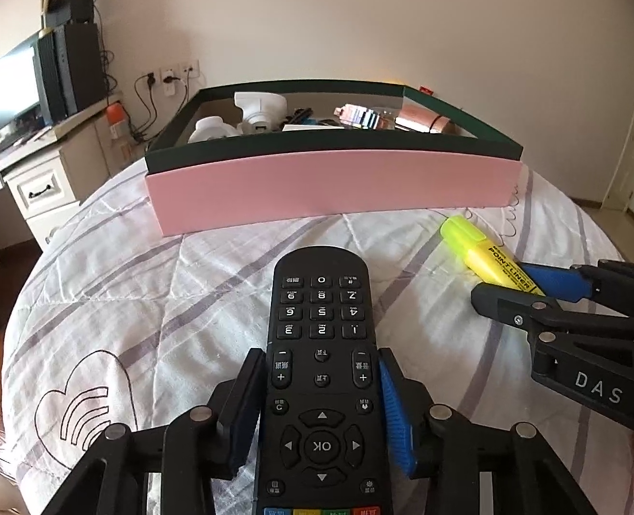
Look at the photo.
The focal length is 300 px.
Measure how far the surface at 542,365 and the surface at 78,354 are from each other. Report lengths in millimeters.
About 198 mm.
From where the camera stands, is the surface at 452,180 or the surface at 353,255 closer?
The surface at 353,255.
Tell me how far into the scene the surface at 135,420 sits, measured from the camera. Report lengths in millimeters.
About 87 mm.
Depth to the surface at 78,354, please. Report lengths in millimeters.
About 104 mm.
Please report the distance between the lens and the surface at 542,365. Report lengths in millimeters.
About 78 mm.
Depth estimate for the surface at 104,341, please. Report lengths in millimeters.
About 111 mm.
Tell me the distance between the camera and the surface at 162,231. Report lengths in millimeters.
About 174 mm.
